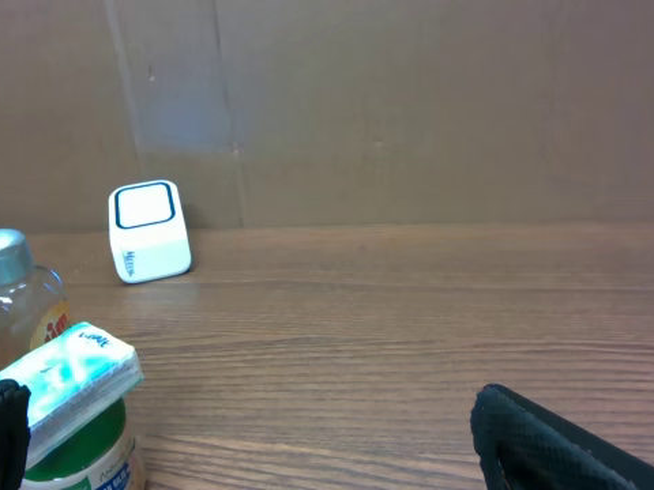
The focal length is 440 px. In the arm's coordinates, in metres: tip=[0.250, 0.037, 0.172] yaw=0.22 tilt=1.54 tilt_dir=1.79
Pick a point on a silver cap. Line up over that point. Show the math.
Silver cap: at (0, 253)
Where the gripper would land: below the image
Error right in the image ≈ -0.157 m
Error up in the image ≈ 0.156 m
Image right, in the arm's axes = (cos(yaw), sin(yaw)) = (cos(0.22), sin(0.22)) = (0.976, 0.218)
Image up, in the arm's axes = (-sin(yaw), cos(yaw)) = (-0.218, 0.976)
Move = error right * image right + error up * image up = -0.157 * (0.976, 0.218) + 0.156 * (-0.218, 0.976) = (-0.187, 0.118) m
New position = tip + move = (0.250, 0.037) + (-0.187, 0.118) = (0.063, 0.155) m
Length of the move = sqrt((-0.187)^2 + 0.118^2) = 0.221 m
Lined up before the move (within 0.02 m)? 0.221 >= 0.02, so no
